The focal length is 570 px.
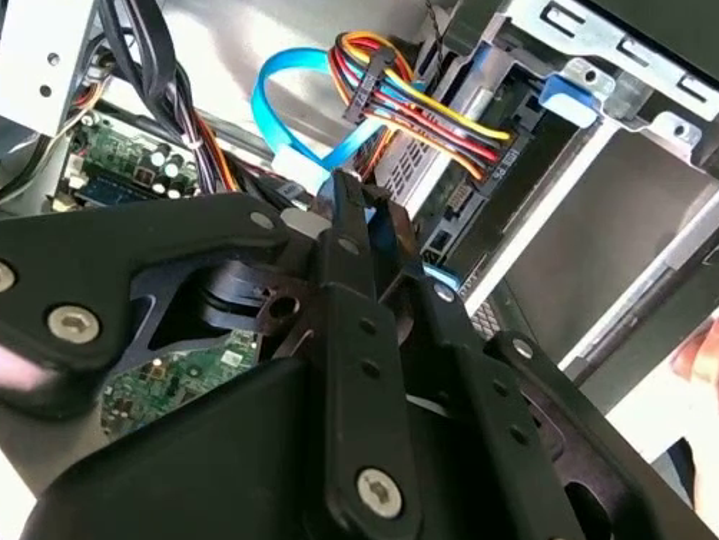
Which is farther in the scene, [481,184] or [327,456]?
[481,184]

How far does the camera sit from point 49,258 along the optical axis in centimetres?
7.5

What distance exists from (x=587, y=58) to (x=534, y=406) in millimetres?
111

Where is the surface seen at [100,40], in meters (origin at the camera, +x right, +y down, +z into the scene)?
(-0.106, -0.094, 0.222)

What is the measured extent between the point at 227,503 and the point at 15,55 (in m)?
0.149

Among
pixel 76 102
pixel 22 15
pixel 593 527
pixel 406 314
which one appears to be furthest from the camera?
pixel 76 102

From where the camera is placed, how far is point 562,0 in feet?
0.490

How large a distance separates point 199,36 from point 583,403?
279 mm

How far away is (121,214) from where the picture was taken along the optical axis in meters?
0.091

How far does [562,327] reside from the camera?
0.863 feet

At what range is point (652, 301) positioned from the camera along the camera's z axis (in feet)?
0.660

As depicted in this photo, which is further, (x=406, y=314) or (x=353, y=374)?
(x=406, y=314)

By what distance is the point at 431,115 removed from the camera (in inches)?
7.01

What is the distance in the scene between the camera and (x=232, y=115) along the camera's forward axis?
0.328 meters

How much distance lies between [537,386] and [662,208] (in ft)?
0.494

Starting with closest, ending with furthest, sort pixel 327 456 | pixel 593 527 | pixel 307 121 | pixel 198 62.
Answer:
pixel 327 456, pixel 593 527, pixel 198 62, pixel 307 121

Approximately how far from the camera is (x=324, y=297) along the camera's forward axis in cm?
9.6

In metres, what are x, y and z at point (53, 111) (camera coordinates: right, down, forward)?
(-0.091, -0.047, 0.160)

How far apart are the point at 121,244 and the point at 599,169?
9.94 inches

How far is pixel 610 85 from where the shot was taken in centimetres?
17.2

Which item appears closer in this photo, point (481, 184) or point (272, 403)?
point (272, 403)

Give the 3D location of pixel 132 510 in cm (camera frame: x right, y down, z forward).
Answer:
(-2.3, 2.5, 5.7)

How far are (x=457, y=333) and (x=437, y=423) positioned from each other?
2.7 cm
